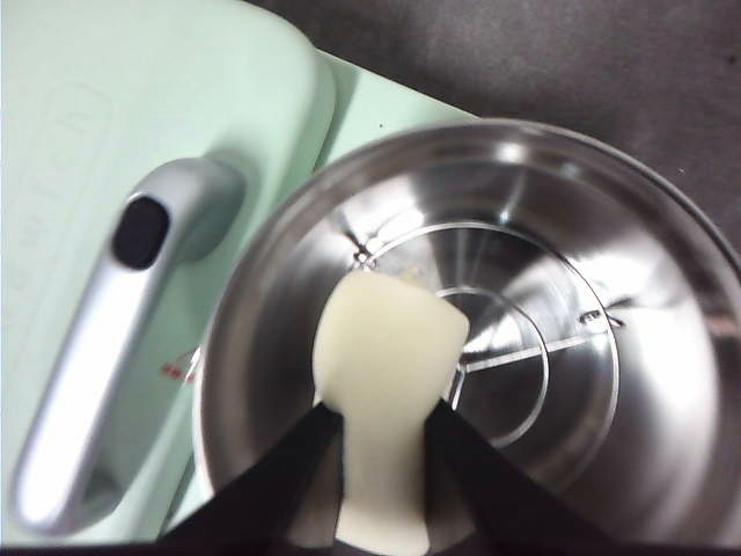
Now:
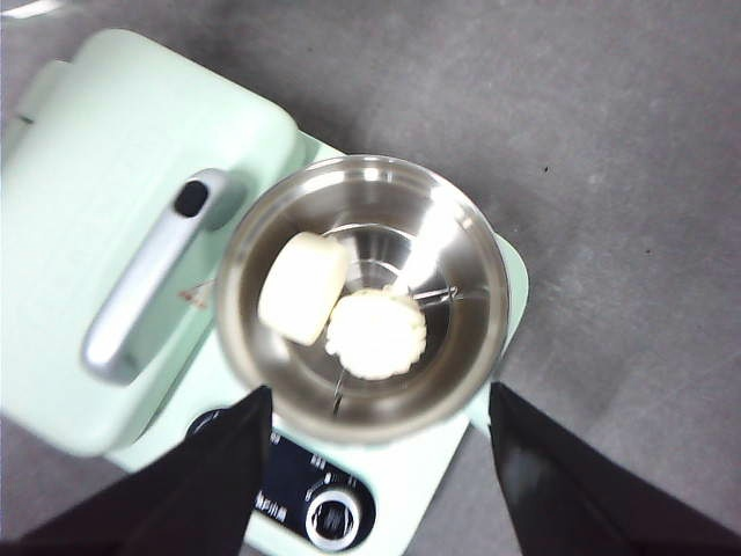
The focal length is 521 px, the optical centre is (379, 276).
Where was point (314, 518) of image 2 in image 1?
out of view
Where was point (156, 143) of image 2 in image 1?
[82, 114]
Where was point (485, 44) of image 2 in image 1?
out of view
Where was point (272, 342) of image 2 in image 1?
hidden
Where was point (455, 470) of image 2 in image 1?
hidden
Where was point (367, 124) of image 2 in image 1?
[427, 18]
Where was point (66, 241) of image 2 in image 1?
out of view
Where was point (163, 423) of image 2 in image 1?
hidden
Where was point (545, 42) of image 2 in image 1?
out of view
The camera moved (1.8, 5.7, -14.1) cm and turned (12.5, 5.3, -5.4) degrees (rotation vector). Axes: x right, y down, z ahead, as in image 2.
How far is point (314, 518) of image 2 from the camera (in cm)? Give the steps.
In image 1: out of view, so can't triangulate
Depth by eye ≈ 32.4 cm
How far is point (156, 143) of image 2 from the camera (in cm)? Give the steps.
In image 1: (82, 114)
Lens distortion: small
With the camera's turn undone = (82, 114) rotated by (-12.5, -5.3, 5.4) degrees = (43, 198)
Shift in x = 43 - 156 = -113 px
Pixels from centre = 43 - 379 = -336 px
Depth = (focal length · move right - pixels from centre · move ahead) / shift = (521 · 1.8 - (-336) · (-14.1)) / (-113) = (937.8 - 4737.6) / (-113) = -3799.8 / (-113) = 33.6 cm
